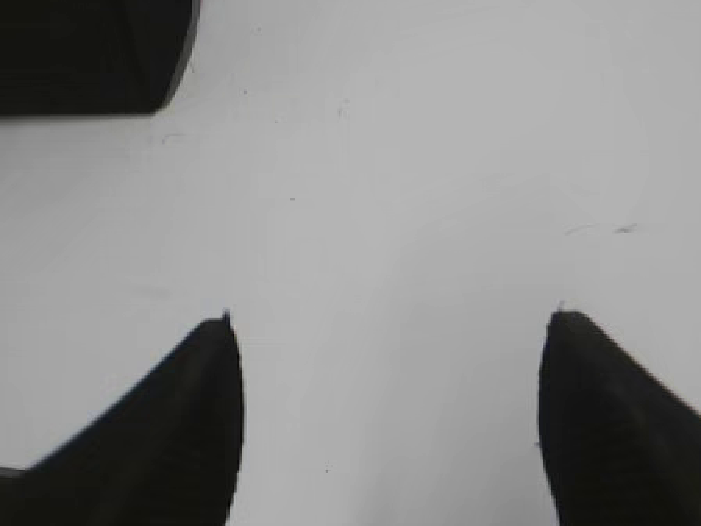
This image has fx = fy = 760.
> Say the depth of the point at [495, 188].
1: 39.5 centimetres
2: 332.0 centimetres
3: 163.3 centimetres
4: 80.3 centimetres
1
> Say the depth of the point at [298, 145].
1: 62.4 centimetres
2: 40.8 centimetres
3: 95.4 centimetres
2
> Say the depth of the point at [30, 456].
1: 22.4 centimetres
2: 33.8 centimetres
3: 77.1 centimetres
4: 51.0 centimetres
2
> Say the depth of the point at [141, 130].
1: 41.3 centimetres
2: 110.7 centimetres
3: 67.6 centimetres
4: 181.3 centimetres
1
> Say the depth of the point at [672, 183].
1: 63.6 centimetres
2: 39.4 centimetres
2
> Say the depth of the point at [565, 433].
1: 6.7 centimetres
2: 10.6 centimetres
2
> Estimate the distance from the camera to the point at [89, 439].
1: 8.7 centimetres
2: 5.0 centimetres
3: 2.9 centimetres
1
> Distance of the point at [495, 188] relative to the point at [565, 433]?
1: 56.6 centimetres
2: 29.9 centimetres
2
